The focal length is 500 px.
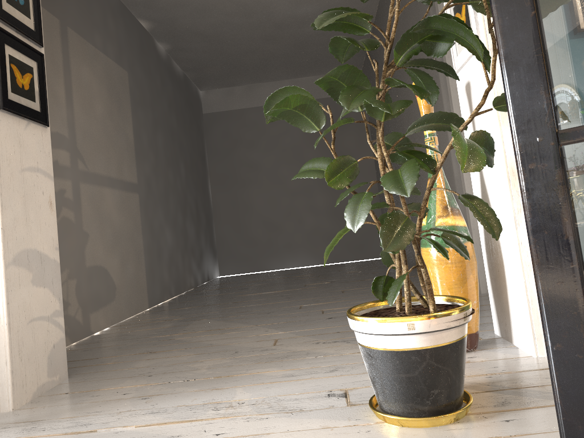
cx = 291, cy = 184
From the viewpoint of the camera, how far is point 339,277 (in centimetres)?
554

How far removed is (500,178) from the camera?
1.93 metres

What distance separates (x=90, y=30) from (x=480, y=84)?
332 centimetres

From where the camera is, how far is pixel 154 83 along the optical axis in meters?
5.74

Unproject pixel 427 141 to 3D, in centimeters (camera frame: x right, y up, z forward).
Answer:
(56, 18, 210)

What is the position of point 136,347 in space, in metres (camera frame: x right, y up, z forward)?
(-0.90, -0.94, 2.90)

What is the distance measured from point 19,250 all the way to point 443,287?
172cm

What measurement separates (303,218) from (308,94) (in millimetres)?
6255

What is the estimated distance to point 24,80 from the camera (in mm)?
2242

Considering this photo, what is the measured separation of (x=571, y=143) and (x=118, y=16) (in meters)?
4.73

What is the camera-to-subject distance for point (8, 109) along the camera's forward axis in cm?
208

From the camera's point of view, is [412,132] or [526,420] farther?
[412,132]

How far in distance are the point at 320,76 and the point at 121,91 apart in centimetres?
411

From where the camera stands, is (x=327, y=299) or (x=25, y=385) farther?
(x=327, y=299)

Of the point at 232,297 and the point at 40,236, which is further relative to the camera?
the point at 232,297

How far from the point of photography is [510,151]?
188 cm

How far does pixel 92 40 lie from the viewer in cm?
416

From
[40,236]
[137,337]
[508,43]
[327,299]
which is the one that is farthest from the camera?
[327,299]

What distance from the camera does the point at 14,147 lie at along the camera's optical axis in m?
2.13

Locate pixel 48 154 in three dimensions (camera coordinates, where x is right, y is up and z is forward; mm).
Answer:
(-1155, 144, 2396)

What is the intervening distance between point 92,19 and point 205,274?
386cm

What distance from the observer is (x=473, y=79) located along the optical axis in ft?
6.91

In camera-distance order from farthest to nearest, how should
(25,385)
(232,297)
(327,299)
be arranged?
(232,297), (327,299), (25,385)
